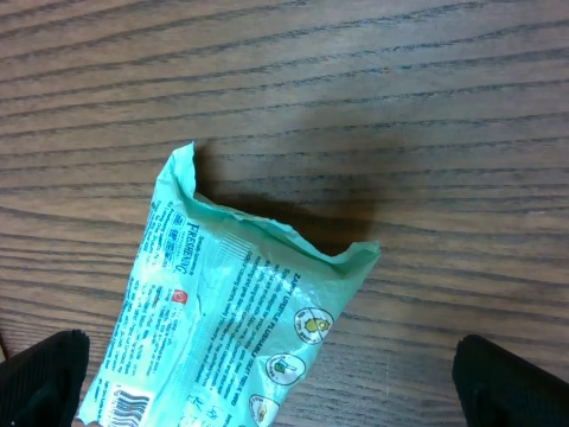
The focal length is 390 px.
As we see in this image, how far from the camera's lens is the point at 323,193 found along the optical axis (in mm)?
139

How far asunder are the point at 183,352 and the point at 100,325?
0.051 m

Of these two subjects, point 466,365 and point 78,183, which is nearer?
point 466,365

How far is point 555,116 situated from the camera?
0.123 metres

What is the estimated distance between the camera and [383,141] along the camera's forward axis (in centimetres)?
13.2

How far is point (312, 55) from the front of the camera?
0.131 m

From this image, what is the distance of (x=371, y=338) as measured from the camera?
14.6 centimetres

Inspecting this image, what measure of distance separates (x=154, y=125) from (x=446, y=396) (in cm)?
15.0

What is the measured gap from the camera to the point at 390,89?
0.423 ft

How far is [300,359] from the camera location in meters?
0.123

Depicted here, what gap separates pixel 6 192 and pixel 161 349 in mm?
97

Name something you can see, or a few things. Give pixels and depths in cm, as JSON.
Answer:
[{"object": "black barcode", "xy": [128, 408], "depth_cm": 14.6}]

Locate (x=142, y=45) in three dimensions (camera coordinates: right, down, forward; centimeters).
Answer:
(-5.2, -6.2, 13.9)

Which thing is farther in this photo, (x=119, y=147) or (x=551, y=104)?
(x=119, y=147)

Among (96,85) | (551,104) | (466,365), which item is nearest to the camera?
(466,365)

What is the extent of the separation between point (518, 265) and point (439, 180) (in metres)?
0.040

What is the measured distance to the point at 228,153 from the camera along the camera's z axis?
0.463ft

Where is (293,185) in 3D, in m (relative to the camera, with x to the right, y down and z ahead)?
(0.003, -0.010, 0.140)
